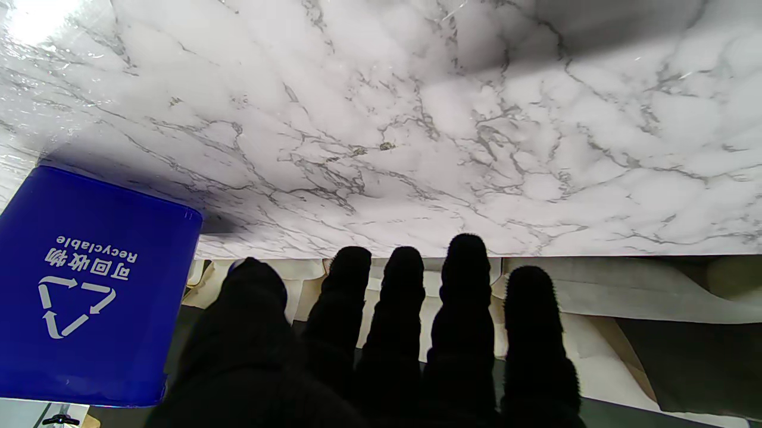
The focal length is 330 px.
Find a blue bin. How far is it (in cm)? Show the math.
Position in the image: (99, 241)
Edge pixels: (59, 401), (109, 184)
Size in pixels = √((109 − 59)² + (401 − 184)²) = 223 px
Real size ≈ 24.3 cm
Depth = focal length × real size ÷ size in pixels = 330 × 24.3 ÷ 223 = 36.0 cm
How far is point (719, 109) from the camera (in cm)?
17.8
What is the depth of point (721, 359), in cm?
49.9
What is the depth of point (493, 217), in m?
0.347
